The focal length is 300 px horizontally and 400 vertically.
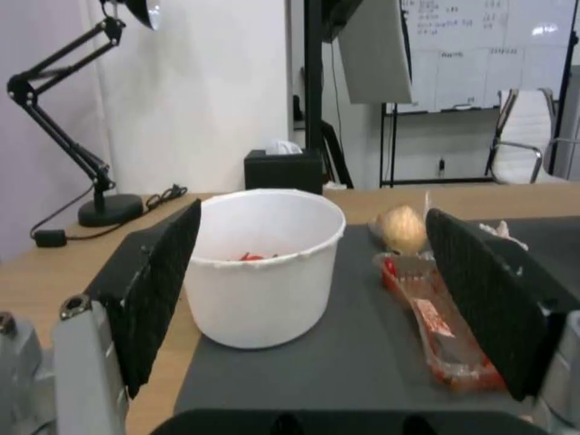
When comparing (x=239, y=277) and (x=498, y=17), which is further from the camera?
(x=498, y=17)

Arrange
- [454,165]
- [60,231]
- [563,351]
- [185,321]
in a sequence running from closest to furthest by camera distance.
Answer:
[563,351] < [185,321] < [60,231] < [454,165]

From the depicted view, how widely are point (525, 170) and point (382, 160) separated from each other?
110.2cm

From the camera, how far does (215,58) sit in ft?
2.67

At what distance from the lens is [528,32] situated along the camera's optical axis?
8.647 ft

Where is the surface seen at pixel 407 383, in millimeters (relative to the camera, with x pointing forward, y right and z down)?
(291, 118, 123)

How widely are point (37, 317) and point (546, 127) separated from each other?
3.18 m

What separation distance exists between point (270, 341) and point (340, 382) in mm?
84

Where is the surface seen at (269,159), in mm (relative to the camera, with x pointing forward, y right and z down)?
(747, -49, -113)

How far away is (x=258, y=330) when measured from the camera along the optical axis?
12.68 inches

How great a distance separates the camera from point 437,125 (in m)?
2.96

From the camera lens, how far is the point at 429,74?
271.1 cm

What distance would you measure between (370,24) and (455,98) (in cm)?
151.1

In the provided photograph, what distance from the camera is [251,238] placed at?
49.3cm

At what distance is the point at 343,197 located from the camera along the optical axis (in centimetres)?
80.8

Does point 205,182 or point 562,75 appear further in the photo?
point 562,75

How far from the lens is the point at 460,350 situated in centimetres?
30.2

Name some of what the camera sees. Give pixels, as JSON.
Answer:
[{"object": "clear twin tray", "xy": [441, 325]}]
